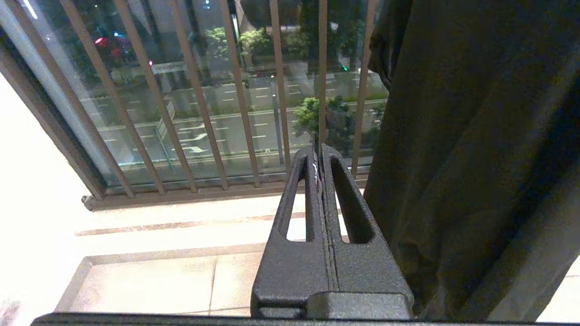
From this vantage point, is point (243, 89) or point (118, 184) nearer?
point (243, 89)

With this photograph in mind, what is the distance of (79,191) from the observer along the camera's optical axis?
1133mm

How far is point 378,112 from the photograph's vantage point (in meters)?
0.999

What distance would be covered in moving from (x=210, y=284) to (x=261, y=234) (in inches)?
11.24

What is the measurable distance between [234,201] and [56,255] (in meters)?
0.690

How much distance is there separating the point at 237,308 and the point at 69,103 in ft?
2.958

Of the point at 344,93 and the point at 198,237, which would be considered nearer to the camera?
the point at 344,93

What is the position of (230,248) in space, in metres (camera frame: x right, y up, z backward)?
(-0.267, -0.358, -1.248)

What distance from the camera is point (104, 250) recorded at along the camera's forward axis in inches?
48.38

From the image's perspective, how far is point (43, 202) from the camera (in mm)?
1005

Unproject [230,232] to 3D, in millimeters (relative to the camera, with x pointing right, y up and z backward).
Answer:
(-256, -275, -1198)

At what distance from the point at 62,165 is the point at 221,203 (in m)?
0.574

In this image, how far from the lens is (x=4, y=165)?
34.14 inches

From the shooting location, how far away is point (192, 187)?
113.0 centimetres

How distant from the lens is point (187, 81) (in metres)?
0.872

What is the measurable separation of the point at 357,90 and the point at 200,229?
799mm

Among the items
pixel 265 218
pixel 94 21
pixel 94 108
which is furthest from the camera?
pixel 265 218

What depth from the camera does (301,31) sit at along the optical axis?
2.639 ft

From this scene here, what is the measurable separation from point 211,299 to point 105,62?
895mm

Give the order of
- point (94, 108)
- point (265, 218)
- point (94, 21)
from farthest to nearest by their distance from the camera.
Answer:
point (265, 218) → point (94, 108) → point (94, 21)

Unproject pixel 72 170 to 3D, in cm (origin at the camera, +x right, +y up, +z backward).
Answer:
(-81.6, -2.5, -107.9)

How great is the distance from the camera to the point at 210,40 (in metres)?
0.799
